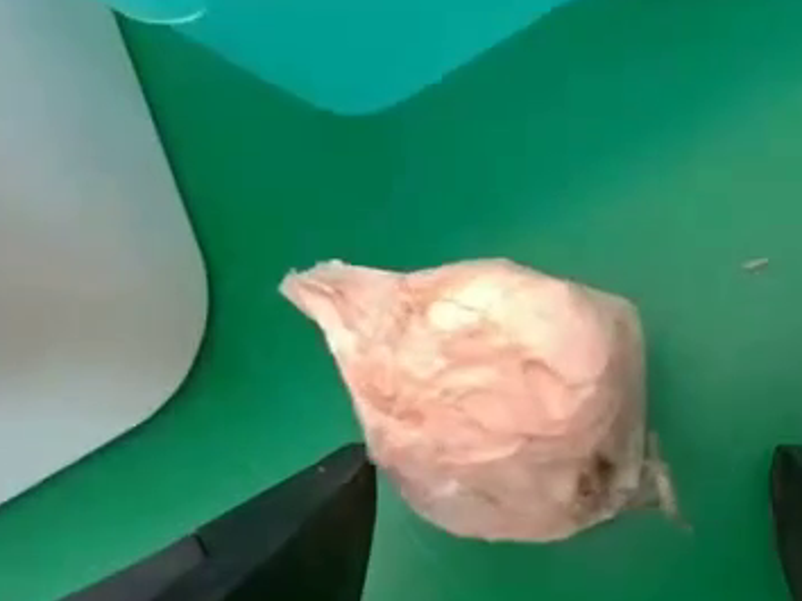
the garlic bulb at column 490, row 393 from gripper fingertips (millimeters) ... 22
